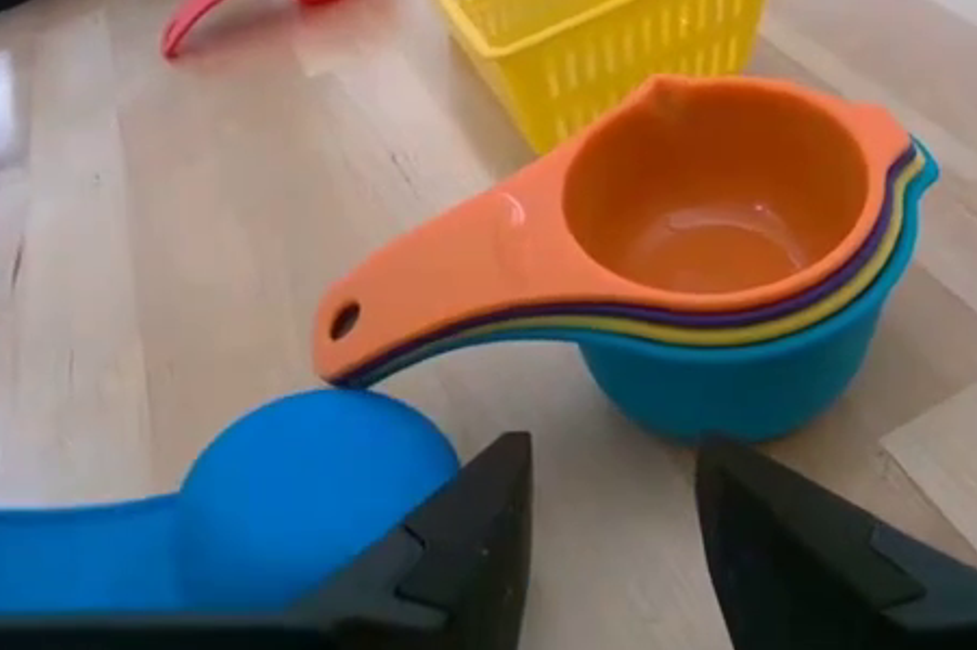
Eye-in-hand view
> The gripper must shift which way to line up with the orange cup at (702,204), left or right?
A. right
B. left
A
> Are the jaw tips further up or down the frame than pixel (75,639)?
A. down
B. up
B
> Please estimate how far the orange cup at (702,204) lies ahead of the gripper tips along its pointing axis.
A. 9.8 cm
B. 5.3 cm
A
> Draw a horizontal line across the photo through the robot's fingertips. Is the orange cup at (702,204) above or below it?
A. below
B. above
B
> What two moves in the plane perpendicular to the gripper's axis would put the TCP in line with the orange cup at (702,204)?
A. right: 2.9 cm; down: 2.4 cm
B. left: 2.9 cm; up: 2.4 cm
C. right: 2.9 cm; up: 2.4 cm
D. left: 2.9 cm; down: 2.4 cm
C
